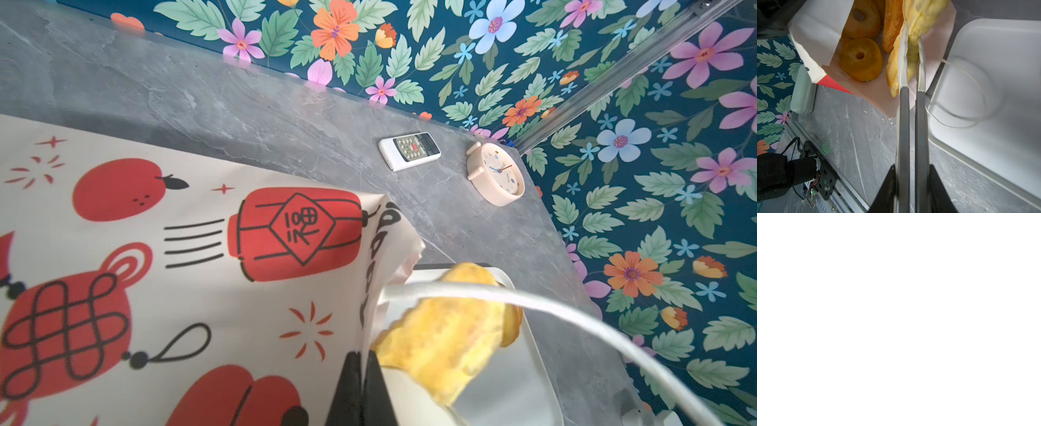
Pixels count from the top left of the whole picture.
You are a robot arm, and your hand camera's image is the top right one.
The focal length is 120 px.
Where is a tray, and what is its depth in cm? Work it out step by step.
Pixel: (1009, 129)
Edge pixels: (999, 19), (999, 185)
Size in the image = 185 - 19 = 166 px
Real size ≈ 24.7 cm
Depth = focal length · real size / size in the image = 120 · 24.7 / 166 = 17.9 cm
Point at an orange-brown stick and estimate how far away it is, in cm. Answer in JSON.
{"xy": [891, 24], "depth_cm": 21.6}
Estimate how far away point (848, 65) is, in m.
0.23
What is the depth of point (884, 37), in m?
0.24
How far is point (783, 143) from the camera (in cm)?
50.9
